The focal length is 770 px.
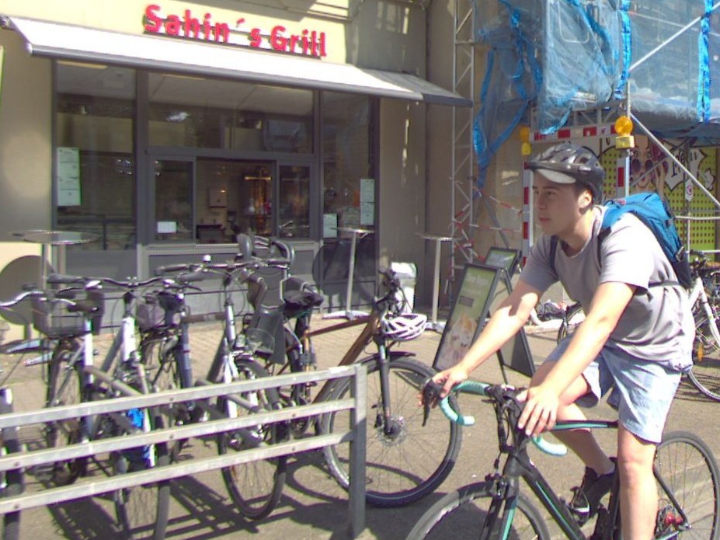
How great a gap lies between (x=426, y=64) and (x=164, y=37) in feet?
12.0

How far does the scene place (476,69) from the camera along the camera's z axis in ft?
32.5

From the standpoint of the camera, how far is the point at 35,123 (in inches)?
333

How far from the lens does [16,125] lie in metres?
8.37

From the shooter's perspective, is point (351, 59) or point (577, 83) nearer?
point (577, 83)

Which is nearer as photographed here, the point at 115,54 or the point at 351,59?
the point at 115,54

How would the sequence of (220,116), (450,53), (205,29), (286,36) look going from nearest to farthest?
(205,29) → (286,36) → (450,53) → (220,116)

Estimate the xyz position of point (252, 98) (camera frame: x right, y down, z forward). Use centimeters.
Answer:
(-169, -267, 1272)

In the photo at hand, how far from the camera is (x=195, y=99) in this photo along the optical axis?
1252cm

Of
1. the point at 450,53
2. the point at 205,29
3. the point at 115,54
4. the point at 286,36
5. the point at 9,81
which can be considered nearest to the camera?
the point at 115,54

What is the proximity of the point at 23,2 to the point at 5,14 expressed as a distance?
239 millimetres

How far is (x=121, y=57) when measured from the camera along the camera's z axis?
24.1 ft

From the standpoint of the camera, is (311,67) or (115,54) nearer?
(115,54)

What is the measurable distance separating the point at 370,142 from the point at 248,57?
224cm

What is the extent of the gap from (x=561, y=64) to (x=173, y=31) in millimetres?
4430

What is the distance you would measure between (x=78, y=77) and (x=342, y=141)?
148 inches

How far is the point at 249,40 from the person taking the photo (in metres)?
9.45

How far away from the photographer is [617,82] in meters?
8.10

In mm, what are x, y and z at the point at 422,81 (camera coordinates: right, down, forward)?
(828, -2374, 9988)

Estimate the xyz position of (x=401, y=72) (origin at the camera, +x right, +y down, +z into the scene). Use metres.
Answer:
(0.58, -2.58, 10.36)

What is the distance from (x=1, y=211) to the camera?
330 inches

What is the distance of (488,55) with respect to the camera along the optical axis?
9.54m

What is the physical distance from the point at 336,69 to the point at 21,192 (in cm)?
366
